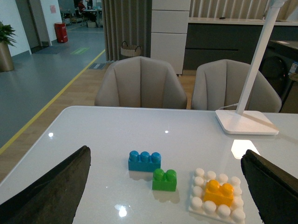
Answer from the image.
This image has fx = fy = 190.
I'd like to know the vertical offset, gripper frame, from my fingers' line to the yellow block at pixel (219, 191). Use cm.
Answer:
The yellow block at pixel (219, 191) is 31.5 cm down.
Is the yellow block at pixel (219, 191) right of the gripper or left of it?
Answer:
Pretty sure it's right.
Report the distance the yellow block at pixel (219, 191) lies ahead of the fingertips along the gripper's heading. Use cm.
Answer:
Still 21.5 cm.
